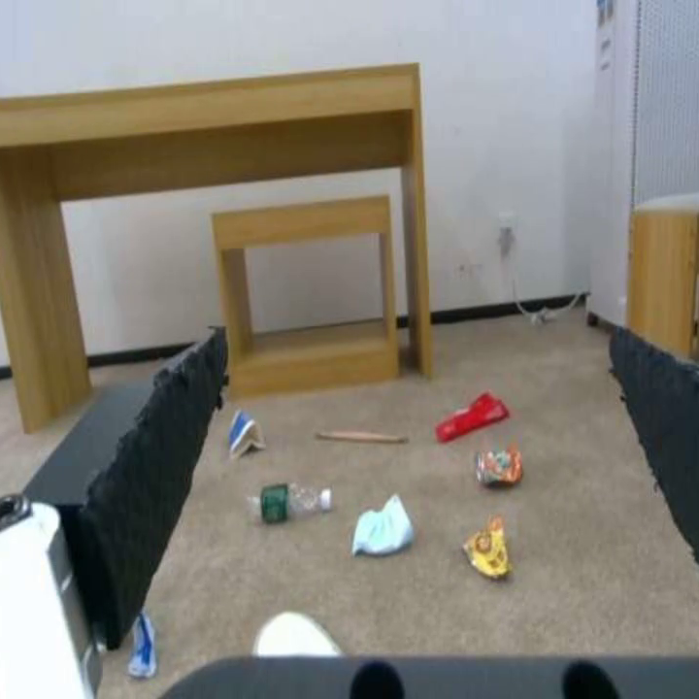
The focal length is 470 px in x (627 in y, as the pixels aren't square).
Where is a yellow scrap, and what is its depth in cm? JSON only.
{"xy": [486, 549], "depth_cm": 82.3}
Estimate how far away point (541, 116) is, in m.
2.169
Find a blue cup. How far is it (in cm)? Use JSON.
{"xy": [245, 432], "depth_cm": 124.8}
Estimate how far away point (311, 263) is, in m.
2.184
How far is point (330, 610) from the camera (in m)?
0.761
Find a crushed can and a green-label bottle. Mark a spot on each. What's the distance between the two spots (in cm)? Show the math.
Crushed can: pixel (500, 467), depth: about 101.8 cm
Green-label bottle: pixel (290, 502), depth: about 99.2 cm
Gap across the image: about 45.4 cm
Depth gap = 101.8 - 99.2 = 2.6 cm
Distance = sqrt(gap across the image^2 + depth gap^2) = sqrt(45.4^2 + 2.6^2) = 45.5 cm
